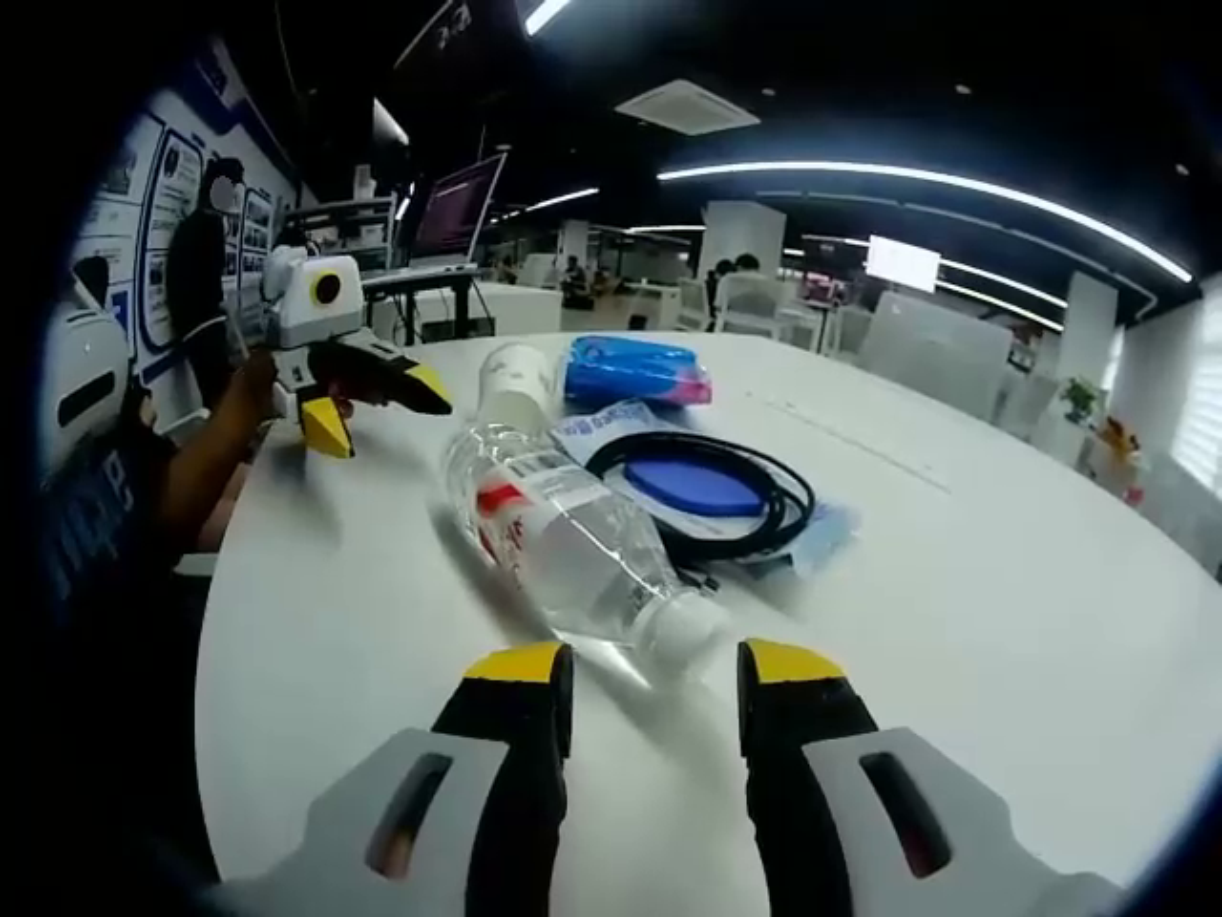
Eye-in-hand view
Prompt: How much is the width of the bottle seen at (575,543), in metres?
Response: Roughly 0.056 metres

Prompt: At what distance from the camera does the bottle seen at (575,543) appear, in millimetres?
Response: Roughly 142 millimetres

